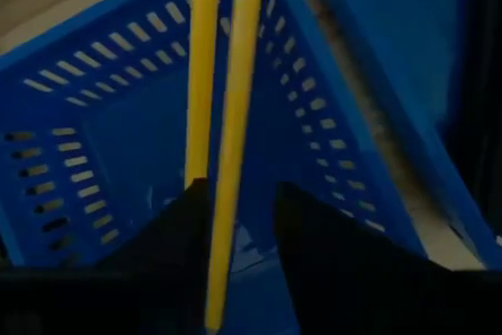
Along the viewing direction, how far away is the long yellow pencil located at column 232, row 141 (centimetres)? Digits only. 11
